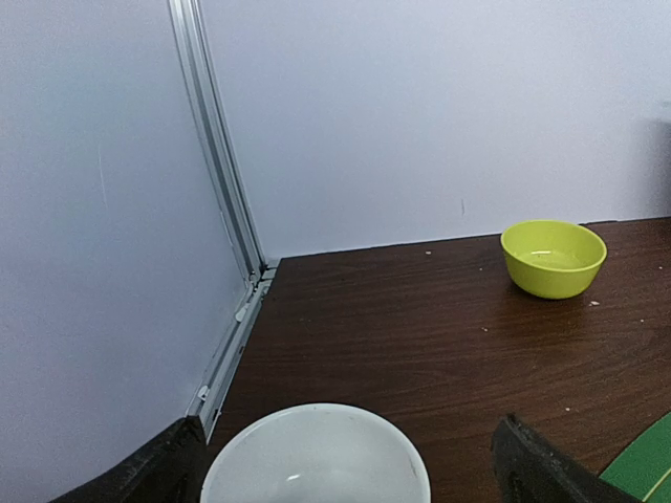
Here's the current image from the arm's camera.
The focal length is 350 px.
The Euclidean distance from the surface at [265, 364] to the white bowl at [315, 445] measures thirteen centimetres.
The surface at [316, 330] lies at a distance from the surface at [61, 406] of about twenty-four centimetres.
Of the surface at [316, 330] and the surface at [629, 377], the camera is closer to the surface at [629, 377].
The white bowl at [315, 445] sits nineteen centimetres from the camera.
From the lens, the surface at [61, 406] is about seventeen centimetres away.
